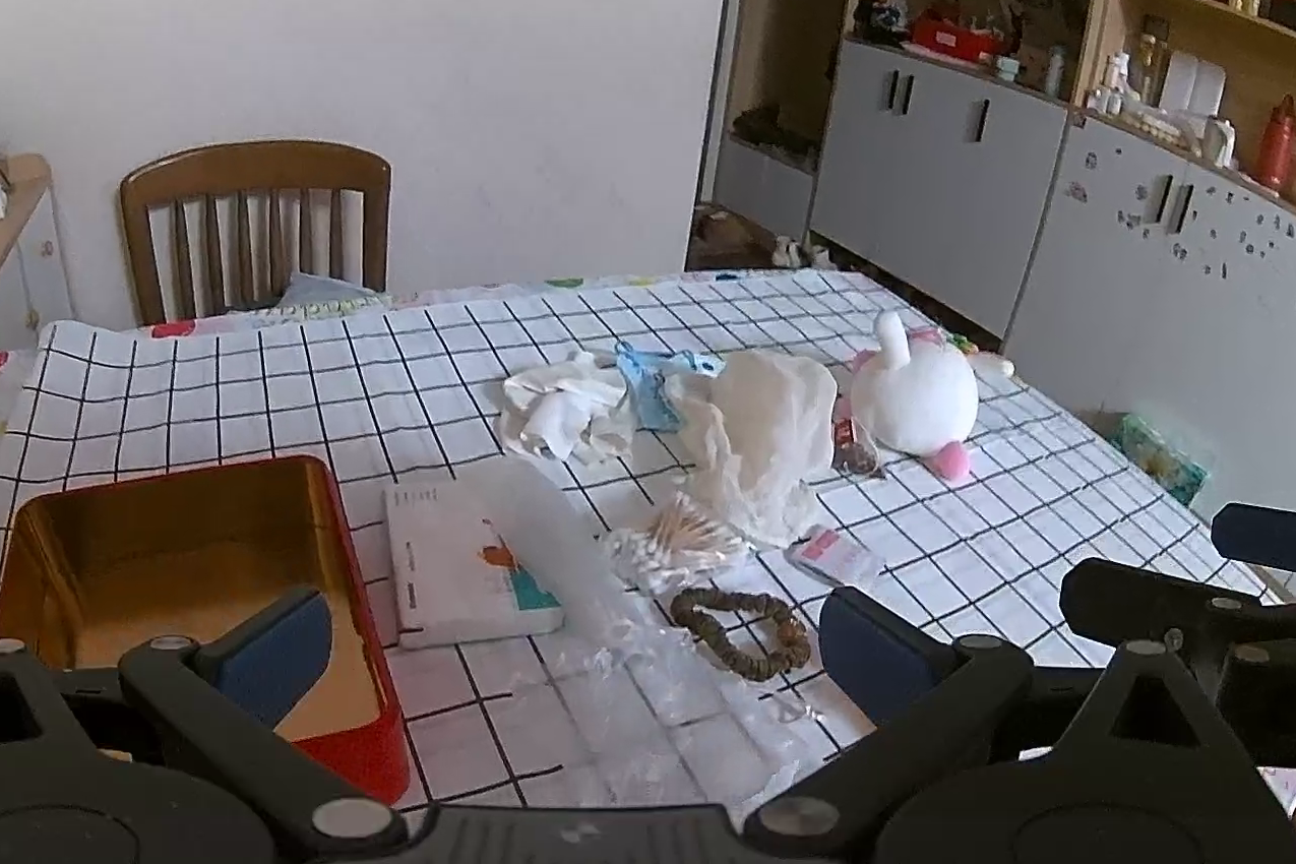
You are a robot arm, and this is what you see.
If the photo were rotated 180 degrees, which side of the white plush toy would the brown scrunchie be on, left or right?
right
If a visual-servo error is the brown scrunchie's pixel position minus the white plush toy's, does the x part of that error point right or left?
left
